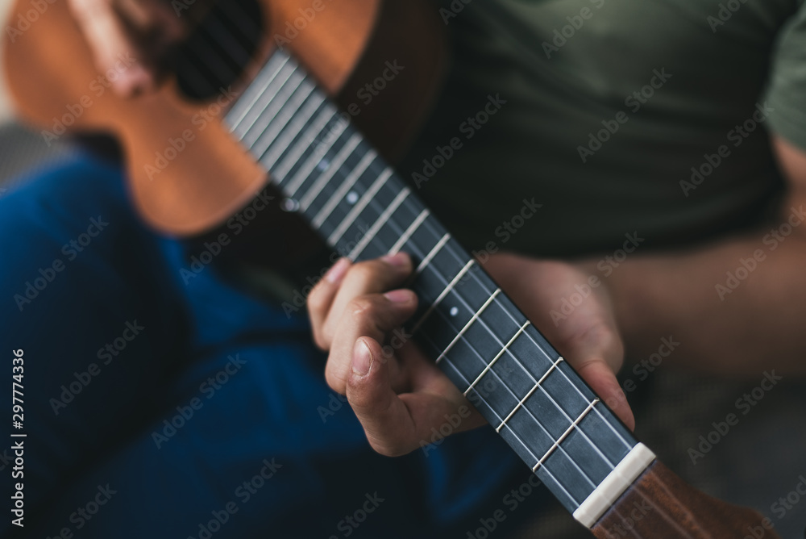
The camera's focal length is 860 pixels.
How wide does the hand have to open to take the ukulele neck (centimetres)? Round it.
4 centimetres.
Depth to the ukulele neck, please.
A) 82 centimetres B) 38 centimetres
B
